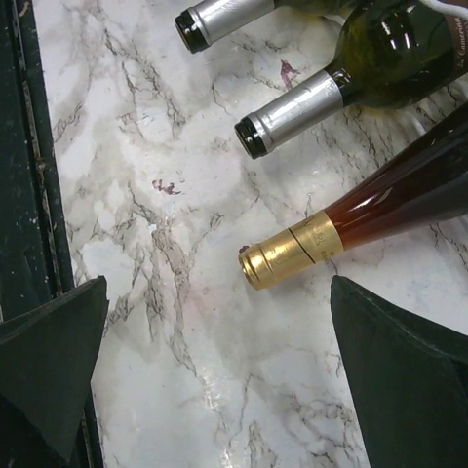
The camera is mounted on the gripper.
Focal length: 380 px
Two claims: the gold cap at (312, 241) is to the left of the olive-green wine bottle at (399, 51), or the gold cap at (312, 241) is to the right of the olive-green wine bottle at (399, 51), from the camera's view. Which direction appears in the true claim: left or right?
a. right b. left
b.
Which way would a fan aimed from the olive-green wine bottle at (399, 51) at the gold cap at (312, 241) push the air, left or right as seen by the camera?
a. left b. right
a.
